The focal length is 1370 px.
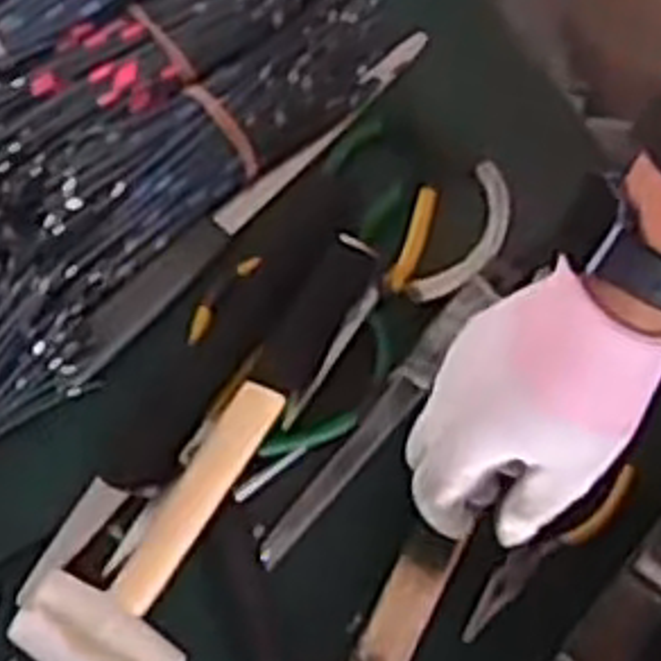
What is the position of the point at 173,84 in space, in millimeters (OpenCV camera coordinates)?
(-84, -131, 730)

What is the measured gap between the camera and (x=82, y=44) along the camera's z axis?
734mm

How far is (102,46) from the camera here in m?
0.734

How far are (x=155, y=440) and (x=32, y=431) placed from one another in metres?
0.063

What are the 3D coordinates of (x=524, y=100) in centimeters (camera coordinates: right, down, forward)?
(11.1, -13.2, 79.8)

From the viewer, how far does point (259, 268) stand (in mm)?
726

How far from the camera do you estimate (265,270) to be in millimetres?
727

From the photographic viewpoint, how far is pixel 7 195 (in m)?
0.719

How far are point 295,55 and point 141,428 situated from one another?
0.217m

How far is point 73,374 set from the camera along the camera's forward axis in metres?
0.691

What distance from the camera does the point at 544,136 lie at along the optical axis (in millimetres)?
793

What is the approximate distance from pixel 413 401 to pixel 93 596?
0.193 meters

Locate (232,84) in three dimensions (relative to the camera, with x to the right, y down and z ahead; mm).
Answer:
(-53, -130, 728)

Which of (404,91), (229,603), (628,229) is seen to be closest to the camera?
(628,229)

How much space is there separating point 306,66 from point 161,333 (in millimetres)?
165

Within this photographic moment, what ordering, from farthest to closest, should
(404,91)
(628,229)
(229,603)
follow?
(404,91)
(229,603)
(628,229)

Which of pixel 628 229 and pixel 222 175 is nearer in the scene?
pixel 628 229

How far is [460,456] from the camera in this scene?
22.99 inches

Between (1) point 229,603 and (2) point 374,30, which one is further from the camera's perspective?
(2) point 374,30

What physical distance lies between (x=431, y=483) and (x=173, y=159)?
235 mm

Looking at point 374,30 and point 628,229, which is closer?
point 628,229

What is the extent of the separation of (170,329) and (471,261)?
0.164m

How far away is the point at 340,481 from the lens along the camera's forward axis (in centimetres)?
70.1
